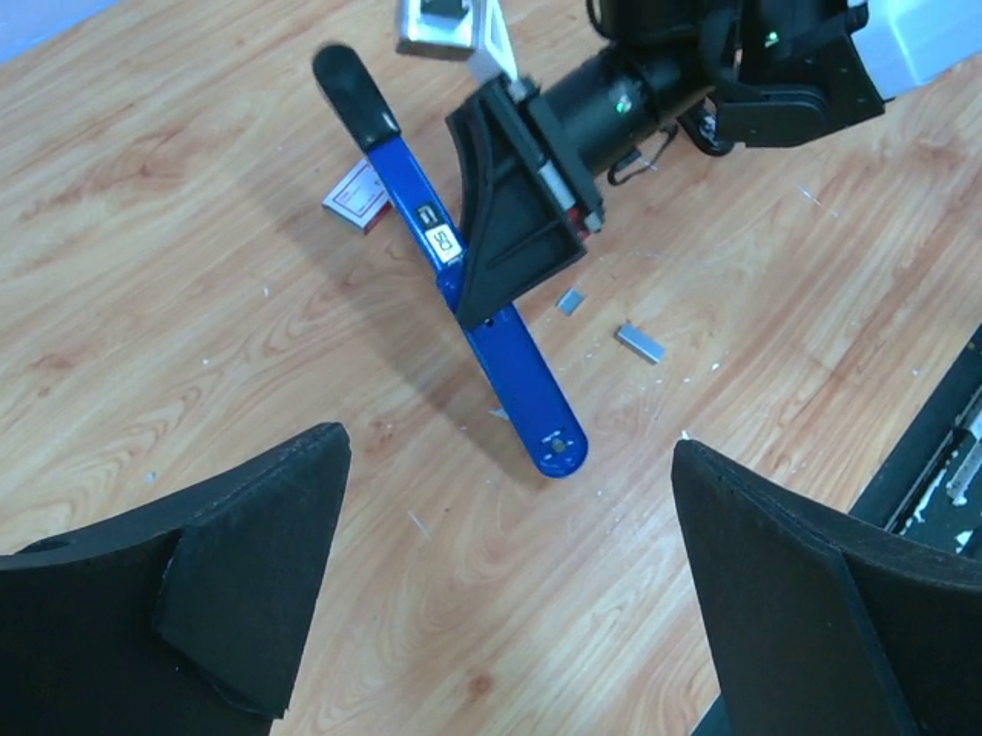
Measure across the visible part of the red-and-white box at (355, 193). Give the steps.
Actual span ≈ 4.4 cm
Edge pixels: (341, 179), (380, 218)
Span in pixels = √((380 − 341)² + (218 − 179)²) = 55 px
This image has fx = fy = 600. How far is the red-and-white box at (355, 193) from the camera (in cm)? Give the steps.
Depth = focal length × actual span ÷ span in pixels = 600 × 4.4 ÷ 55 = 48.0 cm
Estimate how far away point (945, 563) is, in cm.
7.5
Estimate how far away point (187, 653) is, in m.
0.085
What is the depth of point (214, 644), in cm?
9.1
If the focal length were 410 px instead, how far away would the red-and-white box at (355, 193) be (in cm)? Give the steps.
Depth = focal length × actual span ÷ span in pixels = 410 × 4.4 ÷ 55 = 32.8 cm
